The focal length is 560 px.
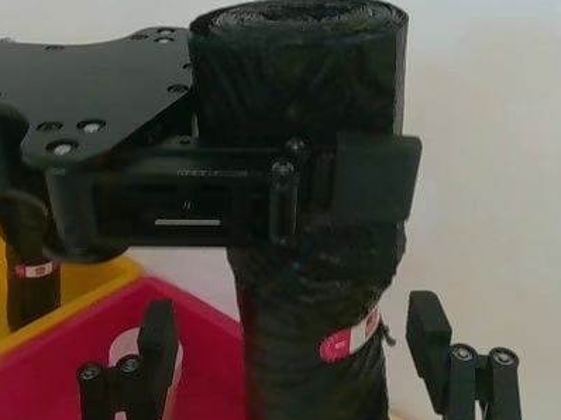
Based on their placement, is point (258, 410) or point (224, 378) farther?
point (224, 378)

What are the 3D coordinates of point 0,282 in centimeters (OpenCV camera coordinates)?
(-26.9, 7.0, 52.7)

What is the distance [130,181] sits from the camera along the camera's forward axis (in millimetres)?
105

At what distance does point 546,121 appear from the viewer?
291 mm

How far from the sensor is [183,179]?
0.11 metres

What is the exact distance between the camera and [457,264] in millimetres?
340

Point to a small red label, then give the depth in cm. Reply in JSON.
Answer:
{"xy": [341, 344], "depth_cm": 15.3}

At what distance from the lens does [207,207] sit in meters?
0.11

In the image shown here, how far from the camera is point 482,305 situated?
34.0 centimetres

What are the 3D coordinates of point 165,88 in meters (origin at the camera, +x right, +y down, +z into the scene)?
(-0.027, -0.029, 0.128)

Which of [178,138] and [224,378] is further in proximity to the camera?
[224,378]

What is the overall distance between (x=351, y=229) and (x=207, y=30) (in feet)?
0.18

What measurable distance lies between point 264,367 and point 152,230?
0.223ft

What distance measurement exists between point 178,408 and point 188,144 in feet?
1.22

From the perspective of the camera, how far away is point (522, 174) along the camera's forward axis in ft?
1.00

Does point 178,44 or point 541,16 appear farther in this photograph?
point 541,16

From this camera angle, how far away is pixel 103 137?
107 millimetres

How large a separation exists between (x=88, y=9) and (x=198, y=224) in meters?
0.39
